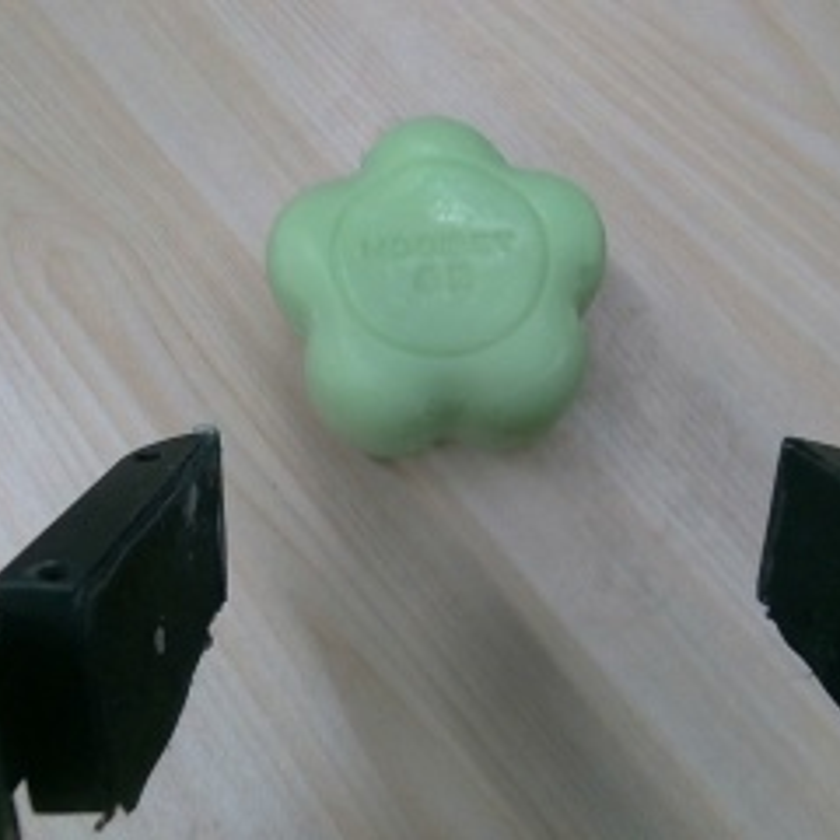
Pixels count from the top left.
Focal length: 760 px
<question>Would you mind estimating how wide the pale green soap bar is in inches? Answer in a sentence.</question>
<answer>I'd say 2.4 inches.</answer>
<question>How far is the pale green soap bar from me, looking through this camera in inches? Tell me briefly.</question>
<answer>Maybe 5.4 inches.</answer>
